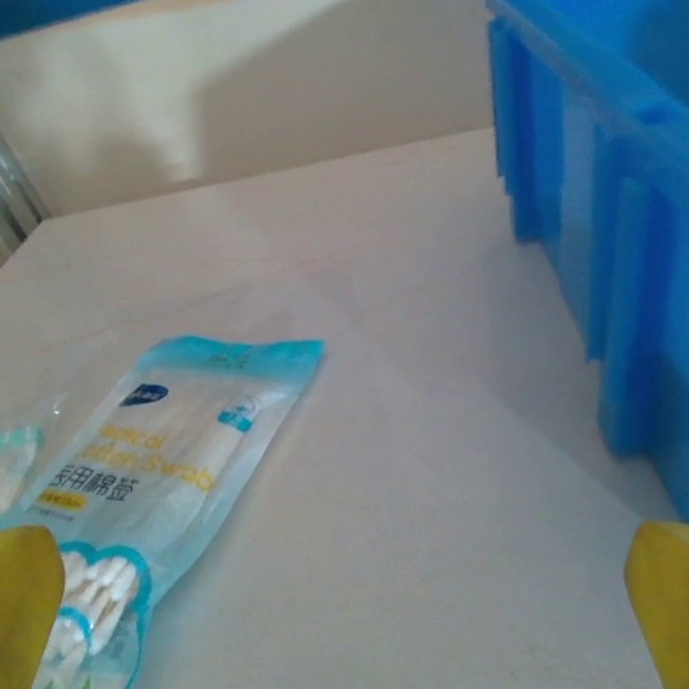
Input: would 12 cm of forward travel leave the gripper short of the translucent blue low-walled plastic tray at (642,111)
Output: no
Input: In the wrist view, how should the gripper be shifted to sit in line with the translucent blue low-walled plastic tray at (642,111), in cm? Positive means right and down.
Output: (6.5, -6.5)
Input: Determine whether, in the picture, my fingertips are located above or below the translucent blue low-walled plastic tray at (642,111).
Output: below
